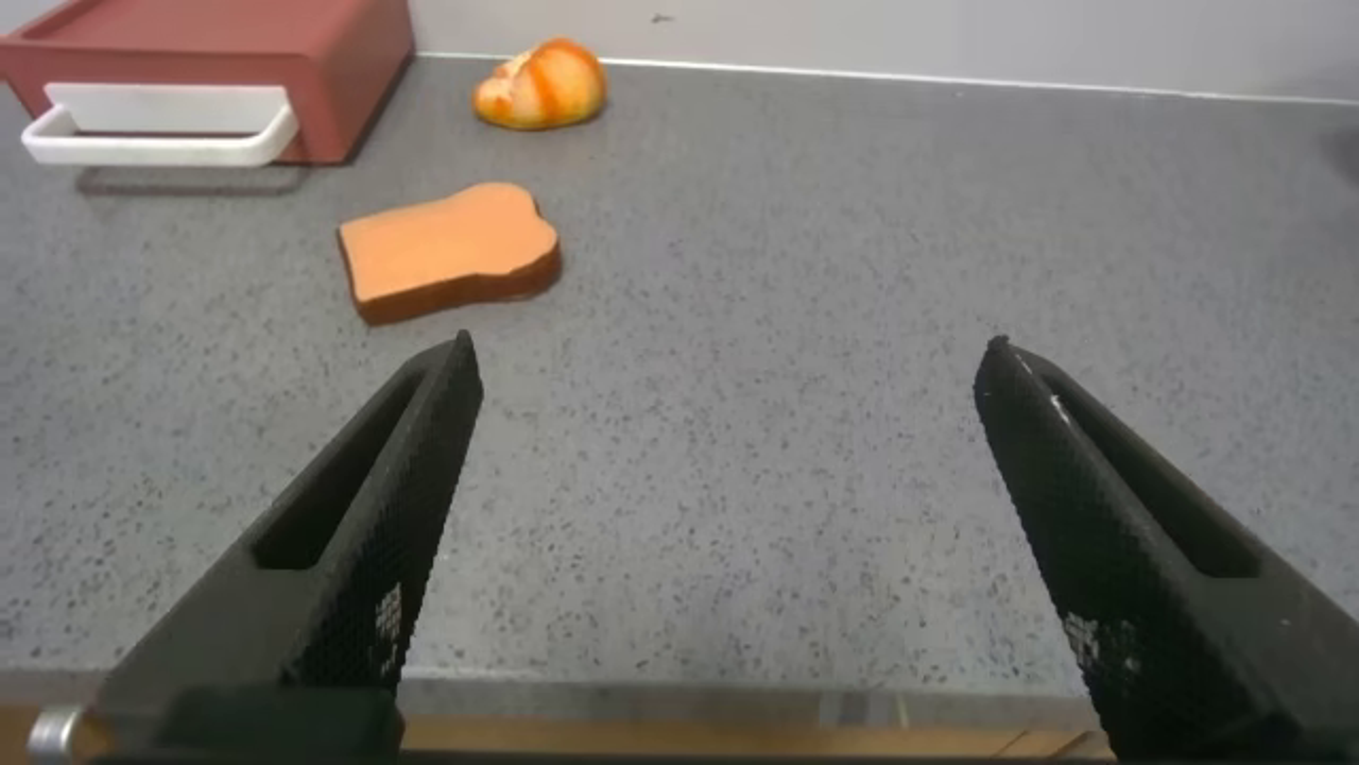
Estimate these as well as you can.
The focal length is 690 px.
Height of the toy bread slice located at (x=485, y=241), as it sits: 0.024 m
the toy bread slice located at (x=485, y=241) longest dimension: 0.115 m
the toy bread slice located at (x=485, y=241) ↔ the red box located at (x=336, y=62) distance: 0.192 m
